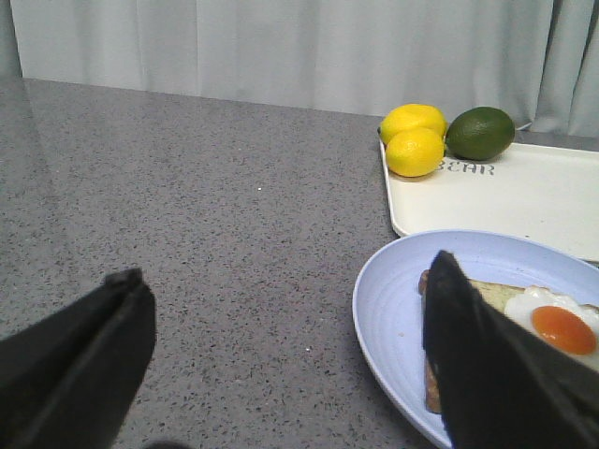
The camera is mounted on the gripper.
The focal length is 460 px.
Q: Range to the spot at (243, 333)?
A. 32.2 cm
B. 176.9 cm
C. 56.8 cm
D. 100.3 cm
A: A
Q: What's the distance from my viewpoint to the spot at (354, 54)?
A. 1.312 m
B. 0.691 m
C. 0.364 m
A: B
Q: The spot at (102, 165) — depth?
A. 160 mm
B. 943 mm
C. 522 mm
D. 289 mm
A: C
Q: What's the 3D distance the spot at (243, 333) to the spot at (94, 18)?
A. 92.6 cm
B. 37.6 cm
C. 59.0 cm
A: C
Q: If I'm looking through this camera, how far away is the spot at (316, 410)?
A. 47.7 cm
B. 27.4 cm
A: B
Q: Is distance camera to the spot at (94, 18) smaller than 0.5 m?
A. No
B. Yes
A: A
